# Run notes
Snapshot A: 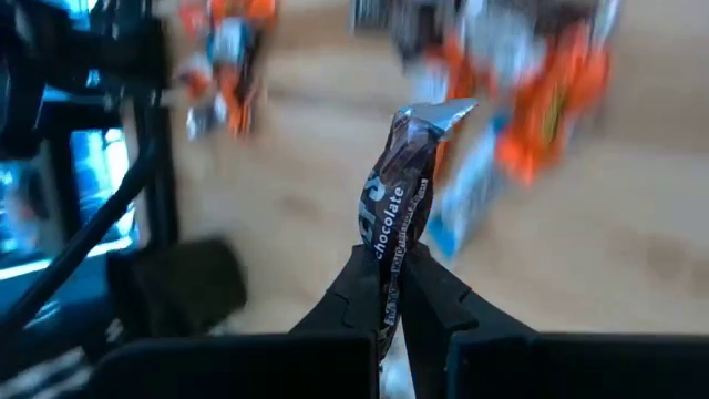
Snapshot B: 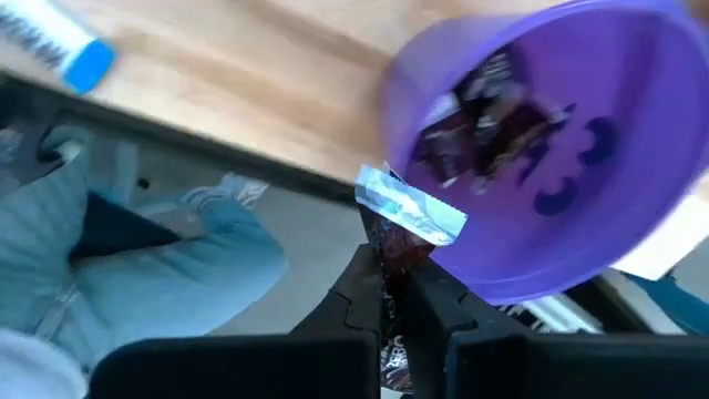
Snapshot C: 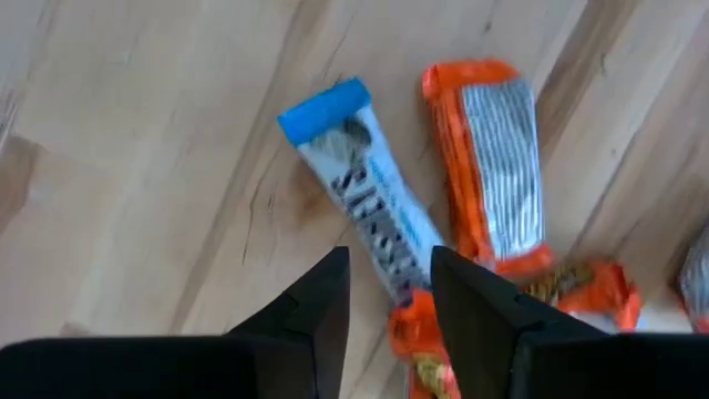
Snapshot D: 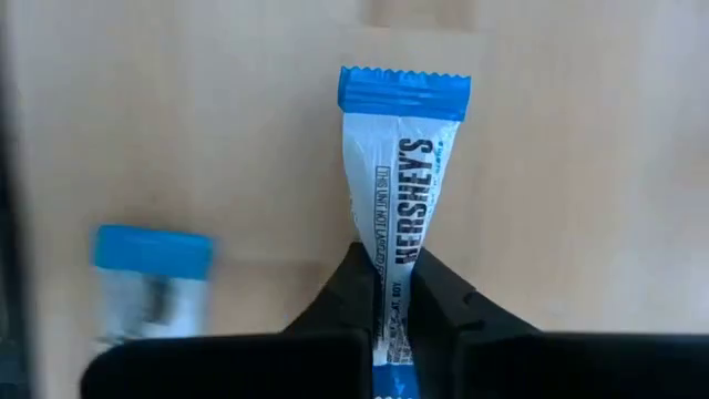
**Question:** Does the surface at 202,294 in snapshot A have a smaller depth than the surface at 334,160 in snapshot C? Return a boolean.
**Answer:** False

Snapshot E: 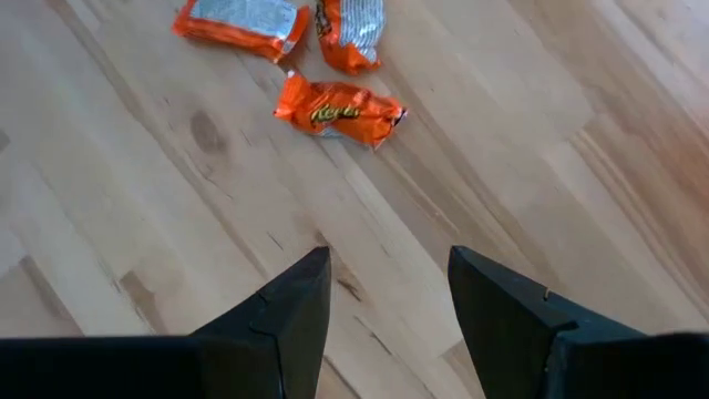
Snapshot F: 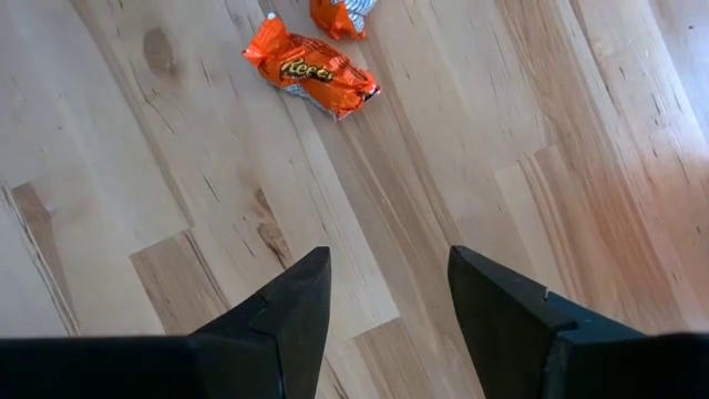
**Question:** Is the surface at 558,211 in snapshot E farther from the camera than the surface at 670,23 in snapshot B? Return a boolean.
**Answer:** True

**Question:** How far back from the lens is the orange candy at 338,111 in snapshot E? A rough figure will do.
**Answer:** 0.21m

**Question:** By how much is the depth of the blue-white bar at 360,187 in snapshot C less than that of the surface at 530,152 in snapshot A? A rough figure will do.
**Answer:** 0.07m

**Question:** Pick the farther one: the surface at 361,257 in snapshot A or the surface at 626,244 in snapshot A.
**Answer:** The surface at 626,244 in snapshot A

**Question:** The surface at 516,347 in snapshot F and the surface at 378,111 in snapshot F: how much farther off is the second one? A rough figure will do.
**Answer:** 0.15m

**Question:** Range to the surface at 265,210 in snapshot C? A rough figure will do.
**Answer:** 0.14m

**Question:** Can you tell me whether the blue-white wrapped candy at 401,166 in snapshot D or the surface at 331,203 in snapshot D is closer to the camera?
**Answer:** The blue-white wrapped candy at 401,166 in snapshot D

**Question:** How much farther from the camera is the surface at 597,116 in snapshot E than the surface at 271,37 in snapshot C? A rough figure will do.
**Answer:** 0.07m

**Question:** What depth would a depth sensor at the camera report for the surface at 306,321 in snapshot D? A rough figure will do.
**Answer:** 0.06m

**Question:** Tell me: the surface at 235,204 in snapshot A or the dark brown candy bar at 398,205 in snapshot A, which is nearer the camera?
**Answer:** The dark brown candy bar at 398,205 in snapshot A

